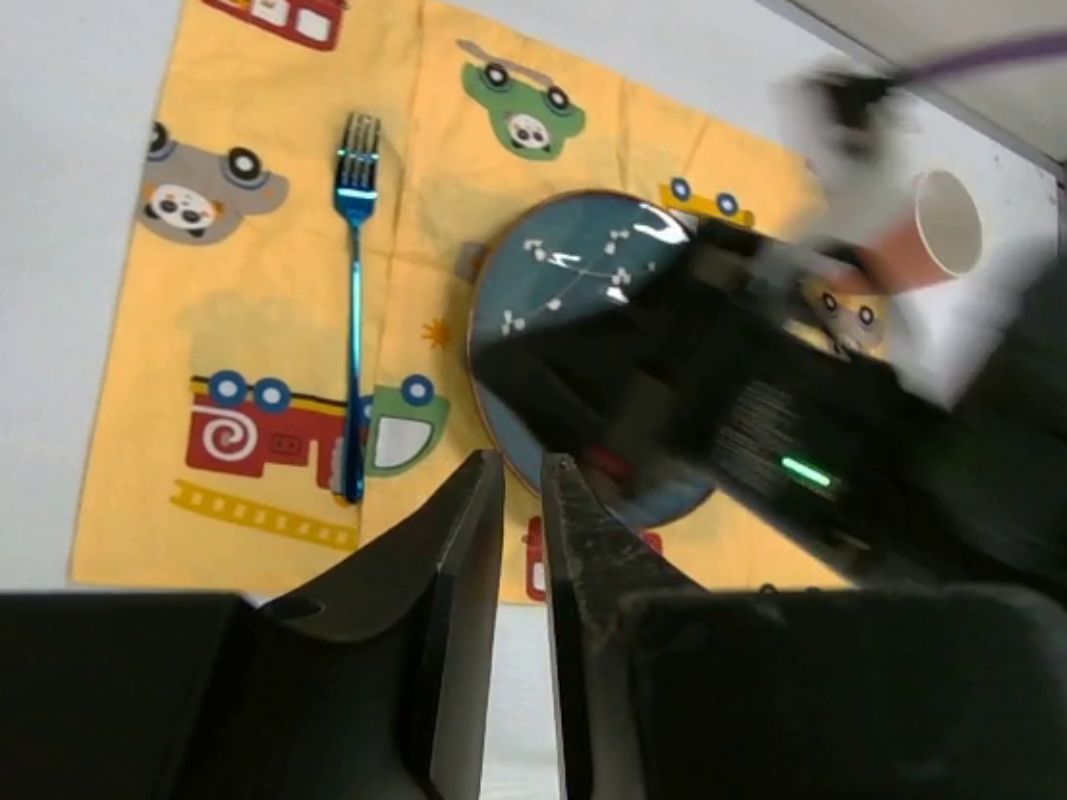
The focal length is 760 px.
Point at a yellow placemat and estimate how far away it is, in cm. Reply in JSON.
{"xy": [222, 400], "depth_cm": 37.4}
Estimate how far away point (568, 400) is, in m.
0.267
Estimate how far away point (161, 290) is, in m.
0.368
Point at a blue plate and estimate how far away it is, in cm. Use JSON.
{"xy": [577, 255], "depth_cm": 47.9}
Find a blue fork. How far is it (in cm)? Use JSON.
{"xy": [355, 193], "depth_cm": 42.2}
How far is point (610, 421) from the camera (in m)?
0.254
